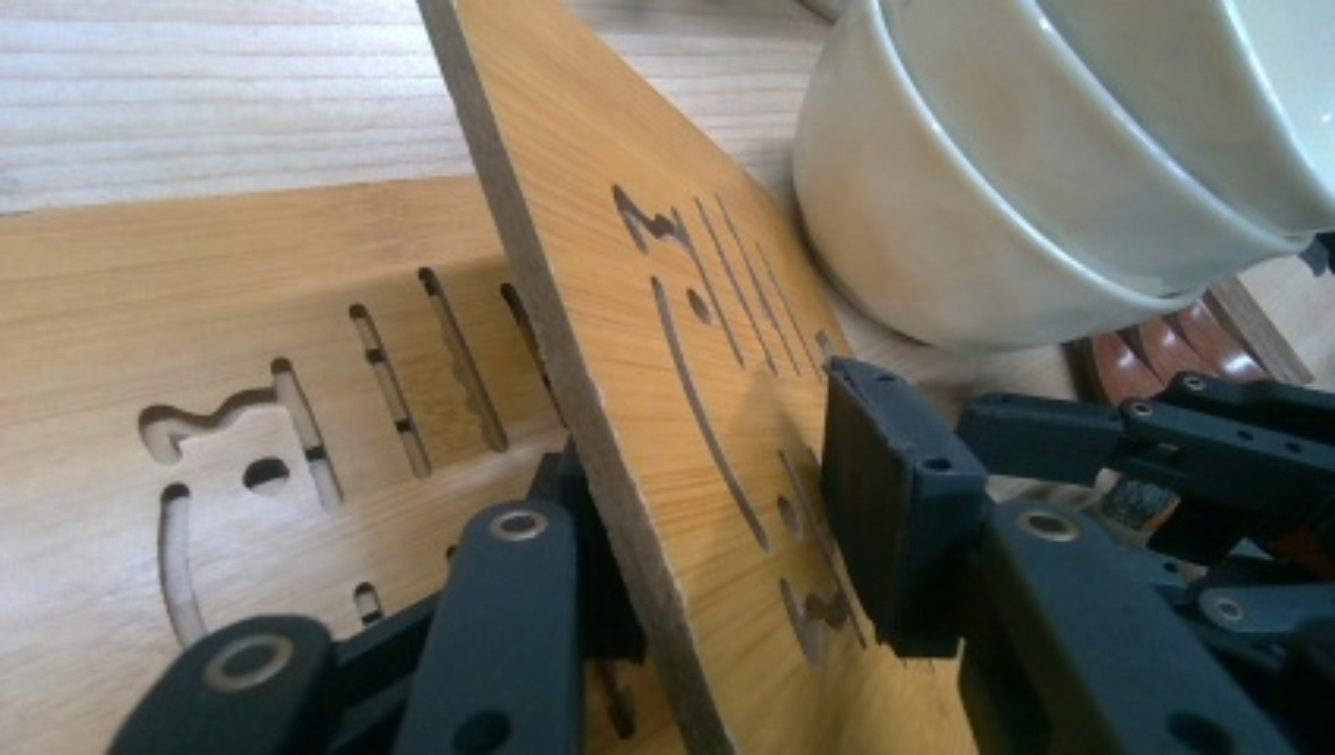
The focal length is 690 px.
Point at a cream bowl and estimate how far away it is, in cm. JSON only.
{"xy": [1062, 152], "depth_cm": 13.2}
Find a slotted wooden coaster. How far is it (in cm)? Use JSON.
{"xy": [719, 366], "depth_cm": 10.0}
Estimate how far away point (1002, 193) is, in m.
0.14
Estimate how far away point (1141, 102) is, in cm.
12.0
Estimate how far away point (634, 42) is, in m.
0.21
